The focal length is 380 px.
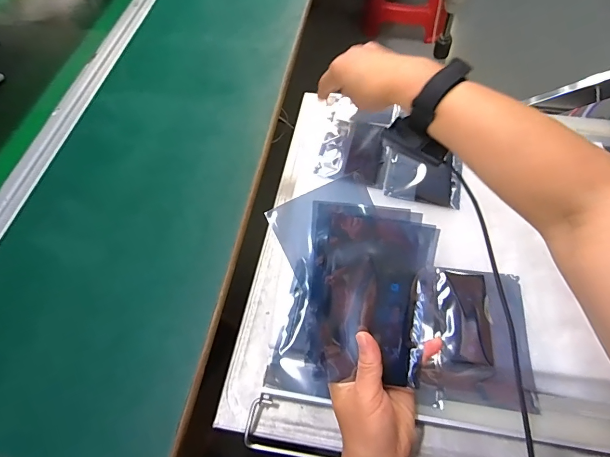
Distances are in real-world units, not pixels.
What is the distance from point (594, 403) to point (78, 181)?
64.2 centimetres

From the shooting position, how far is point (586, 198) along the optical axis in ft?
0.952

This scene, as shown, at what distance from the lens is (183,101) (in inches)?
23.55

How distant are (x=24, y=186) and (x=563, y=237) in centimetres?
63.0

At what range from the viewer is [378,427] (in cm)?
30.5

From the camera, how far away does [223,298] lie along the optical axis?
44.0 centimetres

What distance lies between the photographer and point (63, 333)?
44.0cm

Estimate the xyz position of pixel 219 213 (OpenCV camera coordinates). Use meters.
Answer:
(-0.110, -0.019, 0.508)

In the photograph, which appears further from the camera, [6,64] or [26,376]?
[6,64]

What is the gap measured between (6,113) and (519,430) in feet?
2.598

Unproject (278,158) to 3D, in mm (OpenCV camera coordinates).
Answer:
(-38, -103, 562)

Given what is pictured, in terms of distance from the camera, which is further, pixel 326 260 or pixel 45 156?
pixel 45 156

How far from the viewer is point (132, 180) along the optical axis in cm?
52.6

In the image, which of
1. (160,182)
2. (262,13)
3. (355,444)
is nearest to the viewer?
(355,444)

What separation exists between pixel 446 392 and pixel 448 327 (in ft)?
0.212

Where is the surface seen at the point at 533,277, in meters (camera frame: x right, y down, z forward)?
(0.261, 0.056, 0.427)

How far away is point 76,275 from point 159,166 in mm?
171

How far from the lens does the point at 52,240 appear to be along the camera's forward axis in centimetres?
48.6

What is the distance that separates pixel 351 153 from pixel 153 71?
348 mm

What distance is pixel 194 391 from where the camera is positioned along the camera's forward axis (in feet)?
1.315

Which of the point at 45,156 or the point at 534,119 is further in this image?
the point at 45,156

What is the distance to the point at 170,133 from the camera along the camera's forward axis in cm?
56.0

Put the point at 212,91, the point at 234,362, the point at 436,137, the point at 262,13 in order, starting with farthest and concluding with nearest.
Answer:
the point at 262,13
the point at 212,91
the point at 234,362
the point at 436,137
